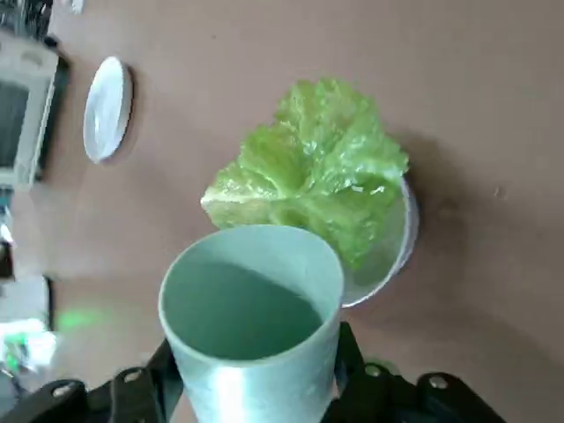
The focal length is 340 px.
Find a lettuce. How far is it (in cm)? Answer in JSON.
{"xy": [320, 171], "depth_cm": 23.0}
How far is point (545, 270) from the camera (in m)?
0.186
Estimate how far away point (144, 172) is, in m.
0.518
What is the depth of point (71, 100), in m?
0.806
